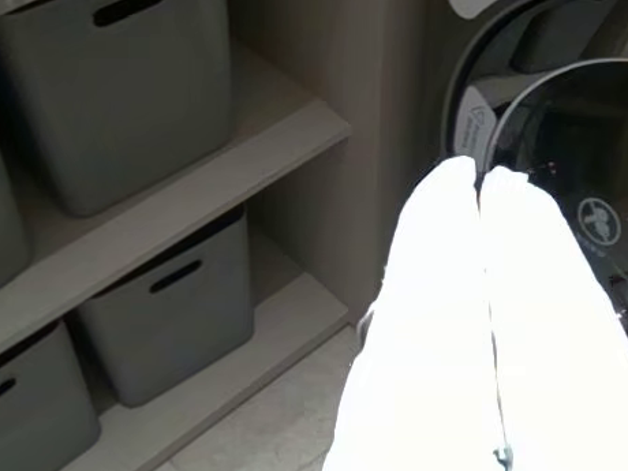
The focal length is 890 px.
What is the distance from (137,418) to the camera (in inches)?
53.26

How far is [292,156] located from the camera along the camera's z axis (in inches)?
44.89

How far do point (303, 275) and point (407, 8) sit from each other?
2.127 ft

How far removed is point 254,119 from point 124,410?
494 millimetres

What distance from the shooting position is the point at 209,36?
0.99 meters

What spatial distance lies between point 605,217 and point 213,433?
0.73 meters

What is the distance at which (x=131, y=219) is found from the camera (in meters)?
1.07

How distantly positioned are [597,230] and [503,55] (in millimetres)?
202

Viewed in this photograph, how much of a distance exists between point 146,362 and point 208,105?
1.355 feet

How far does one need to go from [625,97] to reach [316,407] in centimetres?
77.2

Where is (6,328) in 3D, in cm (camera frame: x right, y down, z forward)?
(-32.3, 9.8, 97.8)

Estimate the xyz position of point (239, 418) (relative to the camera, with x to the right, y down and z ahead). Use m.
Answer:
(-0.112, 0.280, 1.392)

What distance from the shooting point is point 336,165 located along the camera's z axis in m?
1.25

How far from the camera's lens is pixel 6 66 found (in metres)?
0.87

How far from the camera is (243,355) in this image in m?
1.42

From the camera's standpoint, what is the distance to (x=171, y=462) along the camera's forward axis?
4.432 ft

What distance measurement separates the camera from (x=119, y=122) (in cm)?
98.5

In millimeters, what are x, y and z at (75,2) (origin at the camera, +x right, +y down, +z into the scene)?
(-216, -214, 850)
